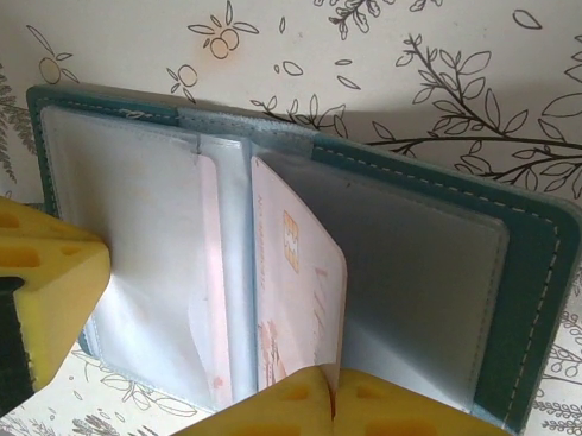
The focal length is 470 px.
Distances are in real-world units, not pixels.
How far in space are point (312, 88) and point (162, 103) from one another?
0.046 metres

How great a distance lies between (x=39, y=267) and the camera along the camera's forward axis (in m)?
0.122

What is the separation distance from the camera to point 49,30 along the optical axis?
0.139 metres

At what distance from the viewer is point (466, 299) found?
100 mm

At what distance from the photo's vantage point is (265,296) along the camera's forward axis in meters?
0.127

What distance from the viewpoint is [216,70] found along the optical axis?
0.117 meters

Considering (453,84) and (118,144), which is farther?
(118,144)

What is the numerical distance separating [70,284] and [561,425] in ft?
0.430

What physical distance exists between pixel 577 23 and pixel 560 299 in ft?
0.180

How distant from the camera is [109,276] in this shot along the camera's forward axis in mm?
152

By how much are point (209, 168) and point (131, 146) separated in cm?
2.6

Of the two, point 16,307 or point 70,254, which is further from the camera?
point 70,254

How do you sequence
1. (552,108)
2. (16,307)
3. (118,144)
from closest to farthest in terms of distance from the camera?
1. (552,108)
2. (16,307)
3. (118,144)

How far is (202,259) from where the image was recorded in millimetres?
134

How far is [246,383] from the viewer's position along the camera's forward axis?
0.147 m

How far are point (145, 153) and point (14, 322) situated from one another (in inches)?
2.03

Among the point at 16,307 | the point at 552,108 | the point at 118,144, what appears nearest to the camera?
the point at 552,108

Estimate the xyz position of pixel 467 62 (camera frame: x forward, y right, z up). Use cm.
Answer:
(8.9, 3.5, 3.1)

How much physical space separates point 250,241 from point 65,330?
0.183 feet

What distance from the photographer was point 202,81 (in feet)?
0.395

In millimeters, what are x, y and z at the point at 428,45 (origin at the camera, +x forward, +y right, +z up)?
(92, 28, 35)

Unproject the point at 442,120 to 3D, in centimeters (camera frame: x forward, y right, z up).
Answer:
(9.6, 3.2, 2.1)
